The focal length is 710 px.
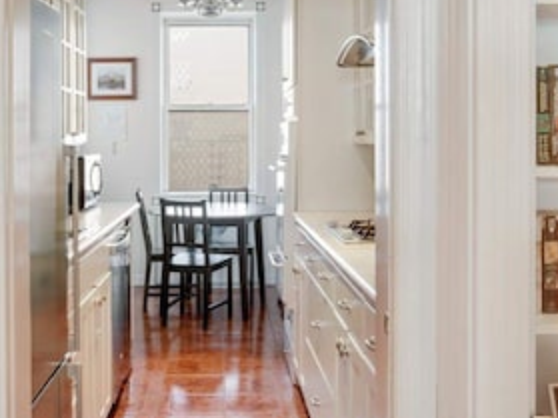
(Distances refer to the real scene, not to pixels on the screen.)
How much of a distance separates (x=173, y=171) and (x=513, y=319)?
18.7 feet

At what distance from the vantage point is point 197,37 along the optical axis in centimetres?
674

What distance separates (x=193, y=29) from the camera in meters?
6.72

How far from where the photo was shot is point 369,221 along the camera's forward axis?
3782mm

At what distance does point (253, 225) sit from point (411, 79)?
510 cm

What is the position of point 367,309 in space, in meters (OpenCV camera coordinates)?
(0.26, 0.30, 2.26)

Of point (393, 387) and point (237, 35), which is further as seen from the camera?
point (237, 35)

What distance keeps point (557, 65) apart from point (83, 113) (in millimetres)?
4024

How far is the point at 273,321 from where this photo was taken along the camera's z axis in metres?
6.06

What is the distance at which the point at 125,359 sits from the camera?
14.3 ft

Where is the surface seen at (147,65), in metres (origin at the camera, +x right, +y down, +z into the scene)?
(-1.26, -1.37, 6.62)

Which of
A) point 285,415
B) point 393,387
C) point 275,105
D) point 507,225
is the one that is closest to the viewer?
point 507,225

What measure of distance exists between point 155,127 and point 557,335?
5.53 metres

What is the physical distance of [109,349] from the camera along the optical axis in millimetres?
3732

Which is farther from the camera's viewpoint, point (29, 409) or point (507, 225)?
point (29, 409)

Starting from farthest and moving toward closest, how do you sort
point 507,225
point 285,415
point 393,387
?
point 285,415
point 393,387
point 507,225

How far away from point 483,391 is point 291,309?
11.3 ft

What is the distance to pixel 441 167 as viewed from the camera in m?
1.49

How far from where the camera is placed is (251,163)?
6.87m

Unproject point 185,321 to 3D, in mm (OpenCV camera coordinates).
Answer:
(-787, 912, 5953)

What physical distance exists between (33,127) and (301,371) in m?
2.83

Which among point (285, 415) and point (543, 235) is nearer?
point (543, 235)

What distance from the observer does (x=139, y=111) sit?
6.64 m
